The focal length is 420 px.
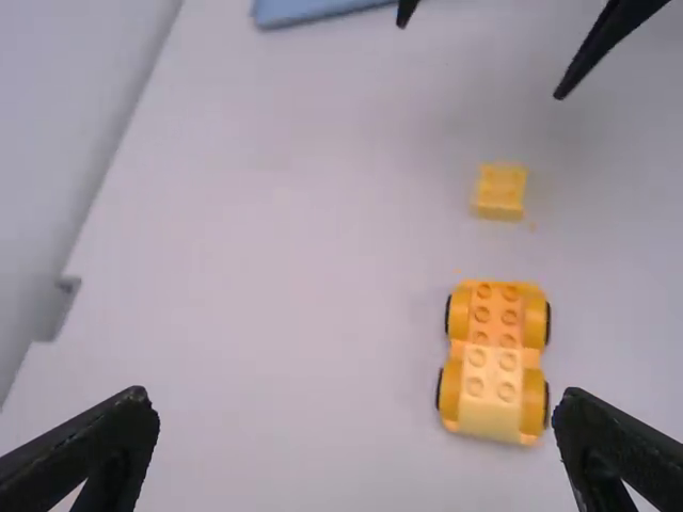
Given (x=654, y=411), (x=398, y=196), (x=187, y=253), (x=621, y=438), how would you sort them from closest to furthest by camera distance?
(x=621, y=438) < (x=654, y=411) < (x=398, y=196) < (x=187, y=253)

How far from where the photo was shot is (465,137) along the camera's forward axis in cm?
34.9

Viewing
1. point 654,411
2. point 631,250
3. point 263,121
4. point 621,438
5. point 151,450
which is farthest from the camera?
point 263,121

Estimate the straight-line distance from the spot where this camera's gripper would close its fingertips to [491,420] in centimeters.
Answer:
16.1

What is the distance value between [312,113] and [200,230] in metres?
0.159

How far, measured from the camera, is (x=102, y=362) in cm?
35.7

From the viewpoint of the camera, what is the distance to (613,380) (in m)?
0.243

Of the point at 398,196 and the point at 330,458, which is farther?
the point at 398,196

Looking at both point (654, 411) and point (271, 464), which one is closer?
point (654, 411)

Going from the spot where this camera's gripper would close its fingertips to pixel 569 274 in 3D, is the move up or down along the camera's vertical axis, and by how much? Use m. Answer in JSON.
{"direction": "up", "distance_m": 0.025}

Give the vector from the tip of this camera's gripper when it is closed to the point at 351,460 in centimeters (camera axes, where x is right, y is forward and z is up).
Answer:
(0.0, 17.0, -9.3)

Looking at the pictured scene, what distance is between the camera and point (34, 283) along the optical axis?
418 mm

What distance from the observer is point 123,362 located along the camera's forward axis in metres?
0.351

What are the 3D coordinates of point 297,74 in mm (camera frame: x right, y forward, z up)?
(-58, 449, 201)

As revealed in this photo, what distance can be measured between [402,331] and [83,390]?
276mm

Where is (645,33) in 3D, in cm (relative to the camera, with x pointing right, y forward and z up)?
(24.4, 34.3, 18.8)

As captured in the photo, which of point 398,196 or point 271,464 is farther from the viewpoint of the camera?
point 398,196

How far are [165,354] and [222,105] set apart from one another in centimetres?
28.1

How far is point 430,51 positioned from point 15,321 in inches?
18.97

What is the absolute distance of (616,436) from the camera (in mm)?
73

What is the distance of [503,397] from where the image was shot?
0.222 m

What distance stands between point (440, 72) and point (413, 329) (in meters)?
0.249

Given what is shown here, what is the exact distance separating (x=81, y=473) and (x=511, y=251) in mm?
279

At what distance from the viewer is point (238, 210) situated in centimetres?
38.7

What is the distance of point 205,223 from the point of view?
0.393 metres

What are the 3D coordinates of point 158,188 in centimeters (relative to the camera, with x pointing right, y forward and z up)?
(-20.2, 43.5, 7.5)

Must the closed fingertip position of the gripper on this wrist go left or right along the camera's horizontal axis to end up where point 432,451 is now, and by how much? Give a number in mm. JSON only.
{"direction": "right", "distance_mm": 50}
